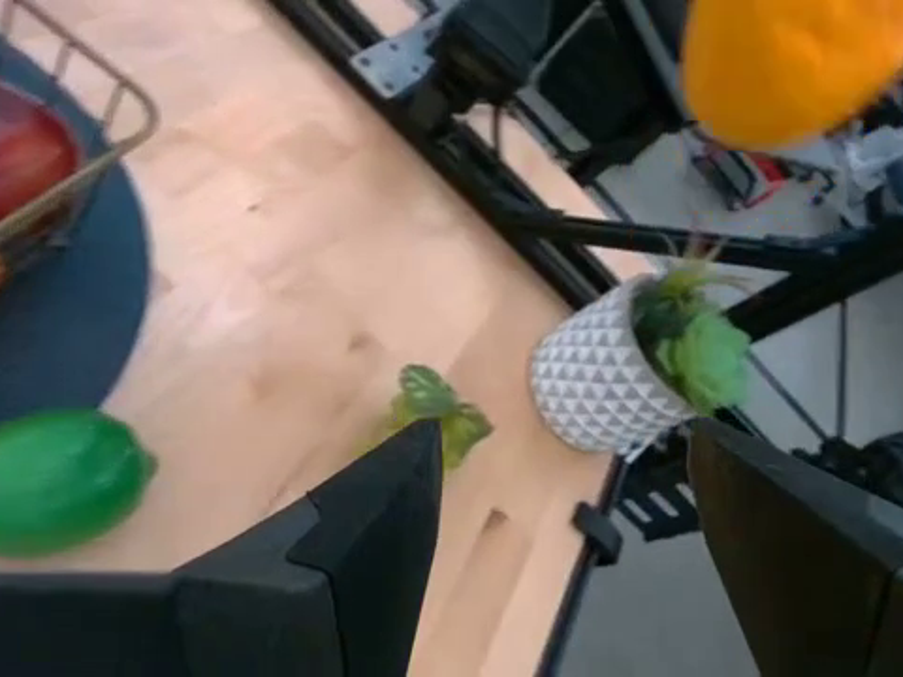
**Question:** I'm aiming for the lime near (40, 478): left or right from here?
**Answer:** The answer is left.

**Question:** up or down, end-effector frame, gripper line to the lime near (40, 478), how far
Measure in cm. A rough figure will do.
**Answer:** Just 9 centimeters down.

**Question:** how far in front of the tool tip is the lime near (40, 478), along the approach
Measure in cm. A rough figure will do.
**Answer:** About 14 centimeters along the axis.

